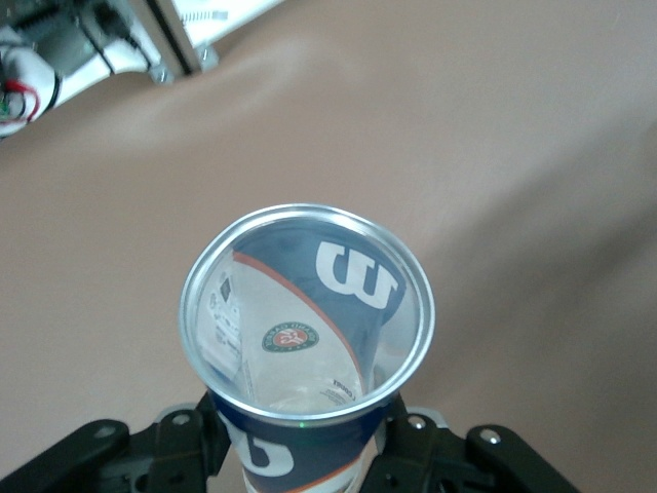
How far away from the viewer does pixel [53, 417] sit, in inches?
15.7 in, roughly.

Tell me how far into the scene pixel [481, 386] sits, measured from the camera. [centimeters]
About 40.9 cm from the camera.

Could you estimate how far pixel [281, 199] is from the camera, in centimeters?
Somewhere near 45.1 cm.

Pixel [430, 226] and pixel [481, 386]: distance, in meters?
roughly 0.177 m

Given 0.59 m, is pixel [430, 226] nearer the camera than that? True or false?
True

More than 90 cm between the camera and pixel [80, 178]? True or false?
False

